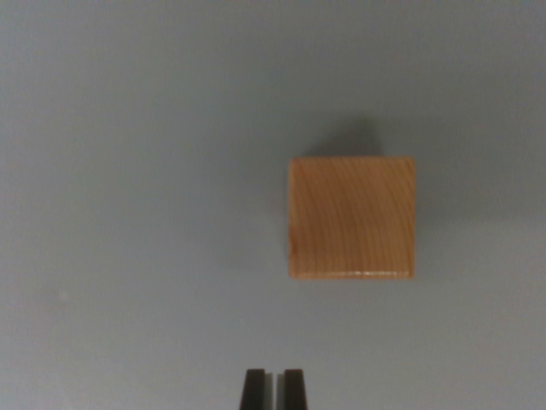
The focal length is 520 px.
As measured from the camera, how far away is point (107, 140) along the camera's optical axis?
0.740 ft

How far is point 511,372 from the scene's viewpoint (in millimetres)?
227

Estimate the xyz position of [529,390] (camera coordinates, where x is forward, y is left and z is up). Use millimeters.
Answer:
(228, -109, -78)

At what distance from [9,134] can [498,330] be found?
0.743ft

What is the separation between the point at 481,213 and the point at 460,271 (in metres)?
0.027

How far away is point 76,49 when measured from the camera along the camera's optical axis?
22.5 centimetres

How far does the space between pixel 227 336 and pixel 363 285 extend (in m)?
0.063

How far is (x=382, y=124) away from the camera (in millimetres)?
226

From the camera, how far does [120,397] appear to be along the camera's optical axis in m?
0.227

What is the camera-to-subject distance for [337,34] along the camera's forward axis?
226mm

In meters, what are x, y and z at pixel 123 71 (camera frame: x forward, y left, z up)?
(0.225, 0.066, 0.060)

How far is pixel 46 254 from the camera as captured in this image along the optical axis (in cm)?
22.6

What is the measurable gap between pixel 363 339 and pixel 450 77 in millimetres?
119

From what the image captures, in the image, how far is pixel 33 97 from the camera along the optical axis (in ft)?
0.740

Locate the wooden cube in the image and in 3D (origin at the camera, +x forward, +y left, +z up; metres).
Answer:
(351, 218), at (0.181, -0.026, -0.003)
